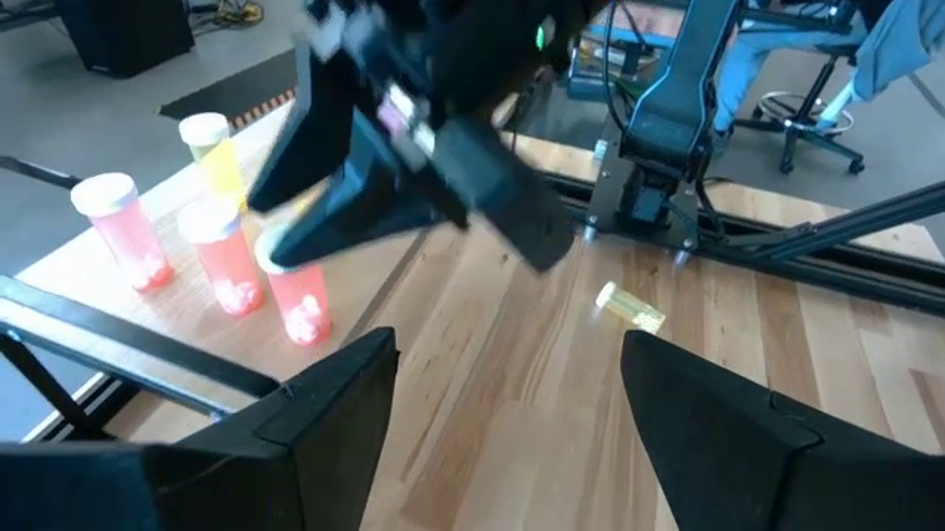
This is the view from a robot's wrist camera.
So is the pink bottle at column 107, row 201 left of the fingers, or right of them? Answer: left
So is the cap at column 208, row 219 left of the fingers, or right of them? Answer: left
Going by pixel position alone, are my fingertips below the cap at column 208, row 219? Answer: yes
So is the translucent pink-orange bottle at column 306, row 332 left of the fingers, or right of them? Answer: left
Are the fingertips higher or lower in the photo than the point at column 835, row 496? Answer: higher
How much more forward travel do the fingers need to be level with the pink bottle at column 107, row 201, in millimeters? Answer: 136 millimeters
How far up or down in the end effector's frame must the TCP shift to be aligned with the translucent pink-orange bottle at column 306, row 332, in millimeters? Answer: 59 millimeters down
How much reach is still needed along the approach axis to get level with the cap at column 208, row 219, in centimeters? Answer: 12.1 centimeters
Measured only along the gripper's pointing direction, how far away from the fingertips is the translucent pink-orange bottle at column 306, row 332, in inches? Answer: 4.8 inches
